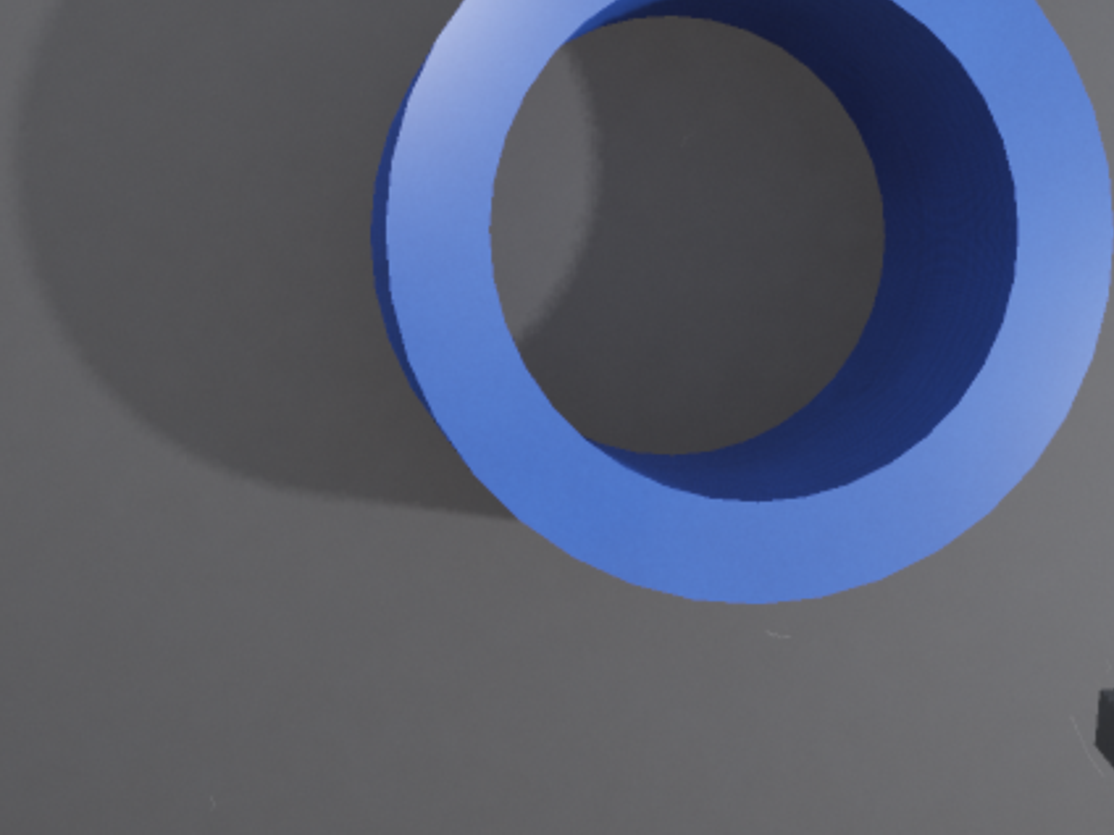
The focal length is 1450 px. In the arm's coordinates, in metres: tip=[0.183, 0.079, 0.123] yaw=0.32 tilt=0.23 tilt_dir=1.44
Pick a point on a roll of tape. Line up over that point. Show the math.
Roll of tape: at (955, 224)
Going straight down, the gripper lands at: (377, 476)
Gap right in the picture ≈ 0.089 m
Gap up in the picture ≈ 0.042 m
Picture right, in the arm's axes = (cos(yaw), sin(yaw)) = (cos(0.32), sin(0.32)) = (0.949, 0.315)
Picture up, in the arm's axes = (-sin(yaw), cos(yaw)) = (-0.315, 0.949)
Move = gap right · picture right + gap up · picture up = 0.089 · (0.949, 0.315) + 0.042 · (-0.315, 0.949) = (0.071, 0.068) m
Goal = tip + move = (0.183, 0.079) + (0.071, 0.068) = (0.254, 0.147) m
Distance to move = √(0.071² + 0.068²) = 0.098 m
Lined up before the move (within 0.02 m)? 0.098 ≥ 0.02, so no
